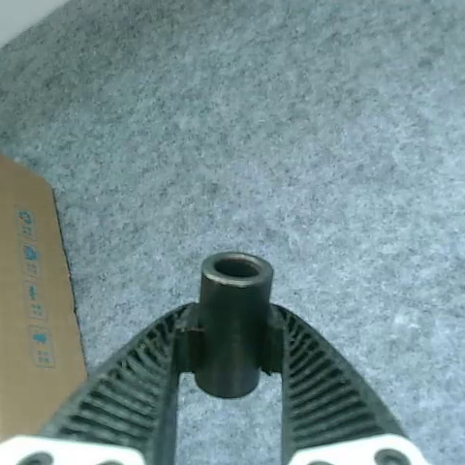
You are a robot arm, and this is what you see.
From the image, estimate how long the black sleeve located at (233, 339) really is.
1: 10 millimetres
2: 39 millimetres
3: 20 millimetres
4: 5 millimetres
2

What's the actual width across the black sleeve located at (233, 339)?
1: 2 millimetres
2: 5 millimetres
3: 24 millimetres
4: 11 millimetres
3

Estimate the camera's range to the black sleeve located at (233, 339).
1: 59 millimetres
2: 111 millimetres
2

